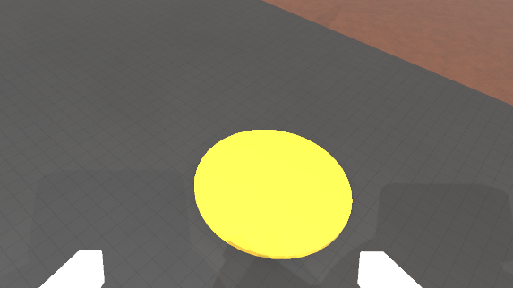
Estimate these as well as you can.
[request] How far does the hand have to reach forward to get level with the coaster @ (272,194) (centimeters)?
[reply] I'd say 11.4 cm.
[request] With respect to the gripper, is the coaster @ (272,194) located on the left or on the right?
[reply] My answer: right.
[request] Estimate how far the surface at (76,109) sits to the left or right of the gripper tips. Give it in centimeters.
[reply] 12.4 cm to the left, more or less.
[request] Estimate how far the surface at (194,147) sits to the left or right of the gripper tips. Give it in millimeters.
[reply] Just about 27 mm to the left.
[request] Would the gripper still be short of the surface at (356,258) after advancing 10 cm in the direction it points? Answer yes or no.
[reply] no
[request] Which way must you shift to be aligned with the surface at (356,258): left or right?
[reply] Easy: right.
